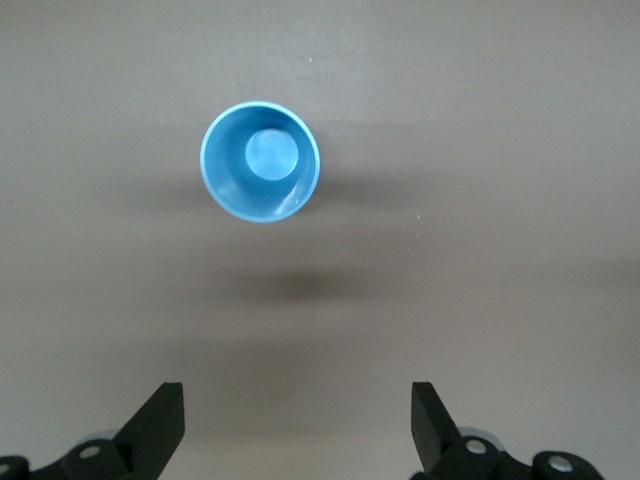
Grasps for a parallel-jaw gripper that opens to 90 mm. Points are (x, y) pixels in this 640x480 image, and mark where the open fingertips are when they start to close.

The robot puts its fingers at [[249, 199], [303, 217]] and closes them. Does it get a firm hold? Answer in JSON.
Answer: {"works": false, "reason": "finger_hits_object"}

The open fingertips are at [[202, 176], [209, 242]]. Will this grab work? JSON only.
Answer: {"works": false, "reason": "finger_hits_object"}

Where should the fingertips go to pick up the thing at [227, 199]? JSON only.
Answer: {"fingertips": [[289, 220], [301, 104]]}

